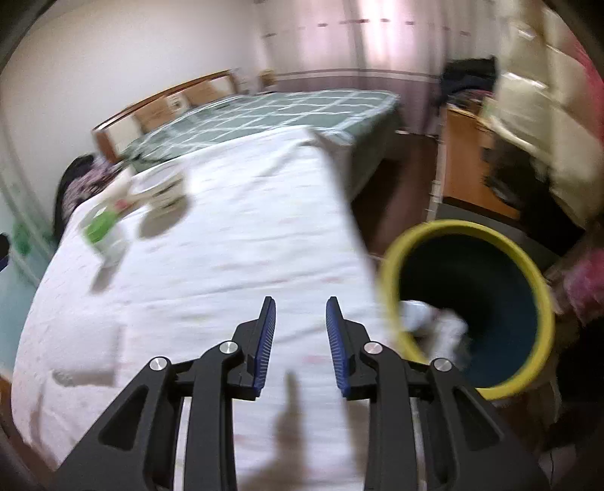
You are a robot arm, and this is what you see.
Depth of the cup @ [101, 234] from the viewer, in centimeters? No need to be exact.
Roughly 21 cm.
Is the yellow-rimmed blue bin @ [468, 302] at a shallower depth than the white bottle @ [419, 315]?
nope
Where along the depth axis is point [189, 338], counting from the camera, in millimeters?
It's roughly 160 mm from the lens.
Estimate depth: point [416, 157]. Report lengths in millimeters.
That's 2017 mm.
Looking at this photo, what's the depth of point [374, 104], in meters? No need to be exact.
Estimated at 1.30 m.
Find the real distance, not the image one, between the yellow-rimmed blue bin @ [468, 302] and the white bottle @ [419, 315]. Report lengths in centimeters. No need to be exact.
About 14 cm apart.
